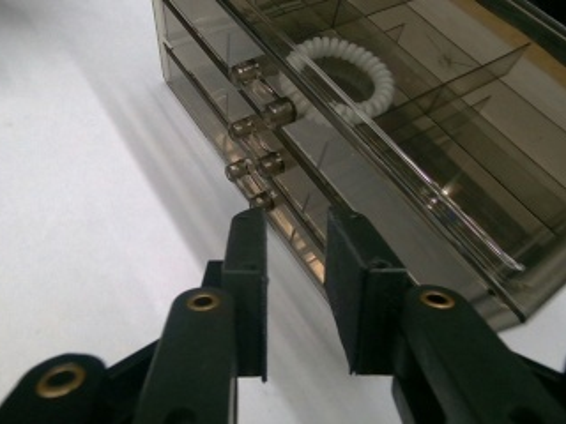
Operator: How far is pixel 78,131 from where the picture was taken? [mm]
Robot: 239 millimetres.
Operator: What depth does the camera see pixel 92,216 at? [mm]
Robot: 212 millimetres.
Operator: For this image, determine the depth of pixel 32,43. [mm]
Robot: 274 millimetres.
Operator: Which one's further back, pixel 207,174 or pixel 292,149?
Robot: Pixel 207,174.
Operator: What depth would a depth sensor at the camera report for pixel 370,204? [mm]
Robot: 131 millimetres.
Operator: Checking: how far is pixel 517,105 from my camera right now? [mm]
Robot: 212 millimetres.
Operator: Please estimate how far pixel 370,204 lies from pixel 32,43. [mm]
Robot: 286 millimetres.
